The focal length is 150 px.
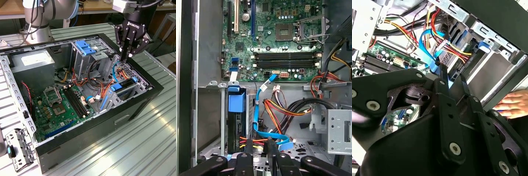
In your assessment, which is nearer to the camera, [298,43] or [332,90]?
[332,90]

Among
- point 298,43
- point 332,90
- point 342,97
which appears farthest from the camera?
point 298,43

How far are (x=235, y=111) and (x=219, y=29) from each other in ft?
0.806

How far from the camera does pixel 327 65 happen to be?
1.129ft

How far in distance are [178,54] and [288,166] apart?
43.5 cm

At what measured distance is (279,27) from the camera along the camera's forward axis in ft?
1.186

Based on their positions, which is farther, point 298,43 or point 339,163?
point 298,43

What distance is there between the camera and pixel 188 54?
0.710ft

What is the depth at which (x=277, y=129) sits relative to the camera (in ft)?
0.983

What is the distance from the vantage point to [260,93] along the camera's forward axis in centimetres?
37.2

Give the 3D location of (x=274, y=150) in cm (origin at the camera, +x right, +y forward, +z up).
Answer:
(0.9, 12.5, -5.4)

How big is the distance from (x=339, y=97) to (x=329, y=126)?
2.87 inches

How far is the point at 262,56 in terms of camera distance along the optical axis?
1.176ft

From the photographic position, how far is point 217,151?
250 mm

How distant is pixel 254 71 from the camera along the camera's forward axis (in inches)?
14.40

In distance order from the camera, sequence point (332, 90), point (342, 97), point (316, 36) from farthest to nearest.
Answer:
point (316, 36)
point (332, 90)
point (342, 97)

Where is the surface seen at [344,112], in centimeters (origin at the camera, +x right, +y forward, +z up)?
(11.0, 20.4, -3.4)

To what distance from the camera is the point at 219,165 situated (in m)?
0.092

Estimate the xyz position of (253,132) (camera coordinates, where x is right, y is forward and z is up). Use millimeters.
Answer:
(-21, 292, -90)

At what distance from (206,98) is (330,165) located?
26.0cm

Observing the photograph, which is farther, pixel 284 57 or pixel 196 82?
pixel 284 57

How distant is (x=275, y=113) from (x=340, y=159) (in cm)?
17.5

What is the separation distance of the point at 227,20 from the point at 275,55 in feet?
0.510
